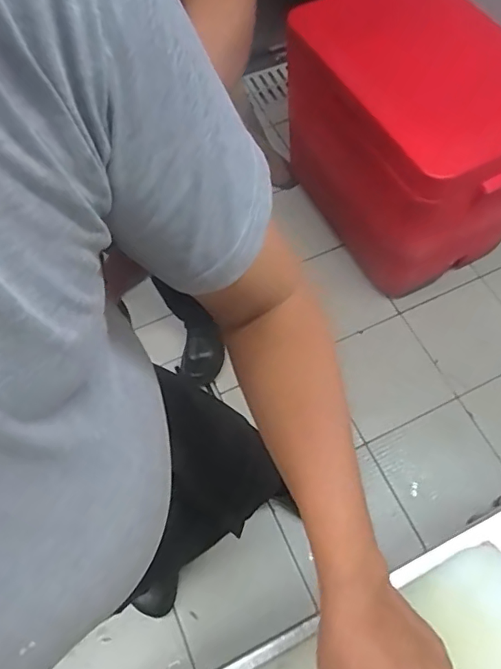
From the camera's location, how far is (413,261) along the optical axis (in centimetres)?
137.0

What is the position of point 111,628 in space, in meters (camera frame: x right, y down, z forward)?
(-0.320, 0.683, 1.227)

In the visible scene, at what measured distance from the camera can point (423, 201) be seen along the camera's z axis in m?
1.200

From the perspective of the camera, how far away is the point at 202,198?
28.8 centimetres

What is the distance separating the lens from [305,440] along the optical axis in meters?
0.388

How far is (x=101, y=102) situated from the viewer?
8.27 inches

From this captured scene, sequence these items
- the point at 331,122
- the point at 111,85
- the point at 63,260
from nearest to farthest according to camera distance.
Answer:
the point at 111,85
the point at 63,260
the point at 331,122

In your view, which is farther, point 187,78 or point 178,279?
point 178,279

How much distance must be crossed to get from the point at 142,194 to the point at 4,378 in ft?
0.358

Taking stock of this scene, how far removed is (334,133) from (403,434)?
84.9 cm

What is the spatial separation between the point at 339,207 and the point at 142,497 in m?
1.257

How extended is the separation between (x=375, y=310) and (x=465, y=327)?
0.954 ft

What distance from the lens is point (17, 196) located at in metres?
0.201

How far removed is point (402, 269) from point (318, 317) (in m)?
1.097

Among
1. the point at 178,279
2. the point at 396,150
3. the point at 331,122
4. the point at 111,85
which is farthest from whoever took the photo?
the point at 331,122

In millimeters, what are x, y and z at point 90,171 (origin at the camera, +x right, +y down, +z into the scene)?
(-69, -71, 225)

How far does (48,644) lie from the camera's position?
0.328 meters

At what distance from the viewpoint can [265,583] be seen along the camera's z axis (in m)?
1.251

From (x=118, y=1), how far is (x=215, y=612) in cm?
129.7

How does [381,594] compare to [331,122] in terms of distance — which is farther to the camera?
[331,122]

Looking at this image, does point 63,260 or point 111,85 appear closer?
point 111,85

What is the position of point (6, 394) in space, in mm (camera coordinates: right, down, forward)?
(-105, 26, 229)

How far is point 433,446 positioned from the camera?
1.432 metres
